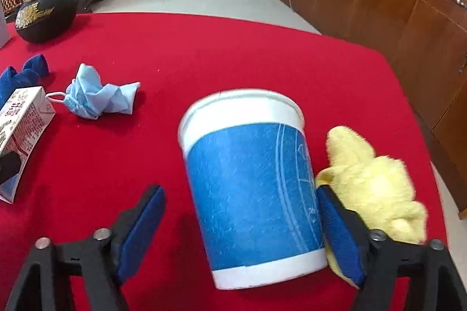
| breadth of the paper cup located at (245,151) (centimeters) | 5.4 |
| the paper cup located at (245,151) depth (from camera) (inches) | 3.5 |
